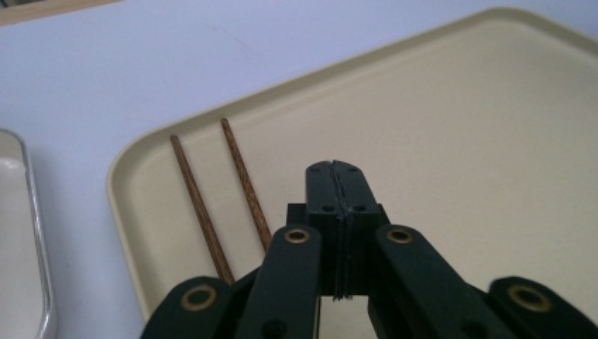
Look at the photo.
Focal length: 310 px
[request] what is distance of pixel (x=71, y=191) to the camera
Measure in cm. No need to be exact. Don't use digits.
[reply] seventeen centimetres
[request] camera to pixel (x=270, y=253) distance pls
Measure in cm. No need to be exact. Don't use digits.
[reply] six centimetres
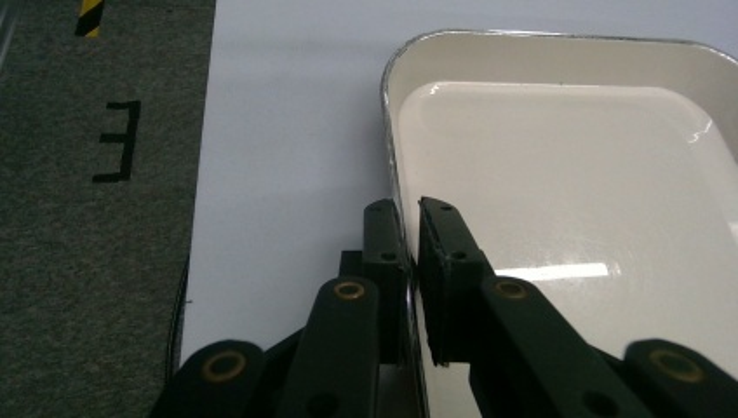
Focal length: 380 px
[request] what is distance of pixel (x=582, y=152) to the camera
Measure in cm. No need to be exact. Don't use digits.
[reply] thirteen centimetres
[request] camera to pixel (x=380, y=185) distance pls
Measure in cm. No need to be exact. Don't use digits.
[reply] twelve centimetres
